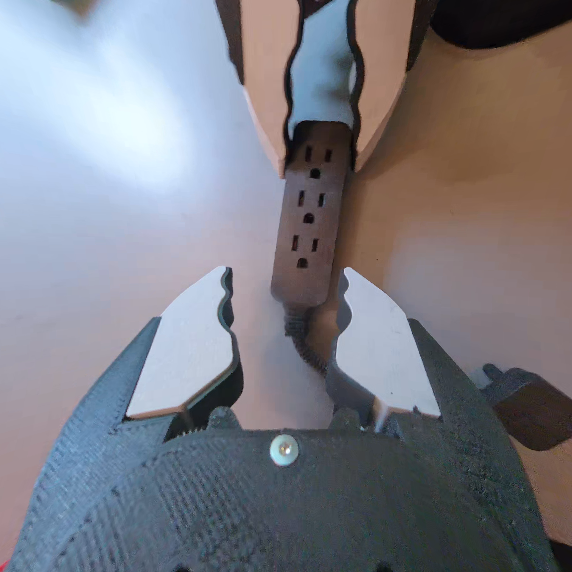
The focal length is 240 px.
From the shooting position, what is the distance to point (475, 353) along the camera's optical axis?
166 mm

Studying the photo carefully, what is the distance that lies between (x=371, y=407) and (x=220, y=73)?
259 mm

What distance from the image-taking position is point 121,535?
0.039 meters

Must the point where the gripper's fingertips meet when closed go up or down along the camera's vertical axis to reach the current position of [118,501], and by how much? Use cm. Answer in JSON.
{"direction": "down", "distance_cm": 4.7}

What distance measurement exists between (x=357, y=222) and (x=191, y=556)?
0.597 feet

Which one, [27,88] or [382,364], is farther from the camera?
[27,88]

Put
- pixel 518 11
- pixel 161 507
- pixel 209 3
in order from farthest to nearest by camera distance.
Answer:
1. pixel 209 3
2. pixel 518 11
3. pixel 161 507

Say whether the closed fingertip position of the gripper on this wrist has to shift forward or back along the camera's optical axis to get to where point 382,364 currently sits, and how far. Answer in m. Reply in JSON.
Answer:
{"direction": "back", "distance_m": 0.071}

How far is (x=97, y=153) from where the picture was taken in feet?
0.666

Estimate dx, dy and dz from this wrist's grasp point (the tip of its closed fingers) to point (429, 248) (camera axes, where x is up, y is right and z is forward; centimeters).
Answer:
(1.8, 10.4, 3.0)

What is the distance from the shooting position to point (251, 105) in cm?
13.1

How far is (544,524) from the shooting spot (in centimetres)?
15.6

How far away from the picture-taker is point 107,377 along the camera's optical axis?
6.8cm

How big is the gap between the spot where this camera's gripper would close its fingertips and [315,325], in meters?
0.055

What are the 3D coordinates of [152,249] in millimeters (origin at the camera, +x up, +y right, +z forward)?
(29, -108, 193)

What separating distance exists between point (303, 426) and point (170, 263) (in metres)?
0.160

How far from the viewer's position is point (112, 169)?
20.1cm

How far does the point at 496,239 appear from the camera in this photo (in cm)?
17.0

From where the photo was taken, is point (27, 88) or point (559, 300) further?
point (27, 88)

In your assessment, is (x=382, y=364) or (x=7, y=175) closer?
(x=382, y=364)

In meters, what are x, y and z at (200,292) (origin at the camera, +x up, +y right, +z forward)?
(-0.003, -0.037, 0.104)

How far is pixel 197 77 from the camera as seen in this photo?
199 millimetres

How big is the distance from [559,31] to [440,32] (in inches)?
3.24

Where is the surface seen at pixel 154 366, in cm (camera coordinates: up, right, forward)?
(-2.4, -3.9, 7.2)

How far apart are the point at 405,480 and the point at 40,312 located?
0.272 m

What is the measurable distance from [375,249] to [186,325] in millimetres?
143

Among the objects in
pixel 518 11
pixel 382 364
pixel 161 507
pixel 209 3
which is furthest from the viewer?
pixel 209 3
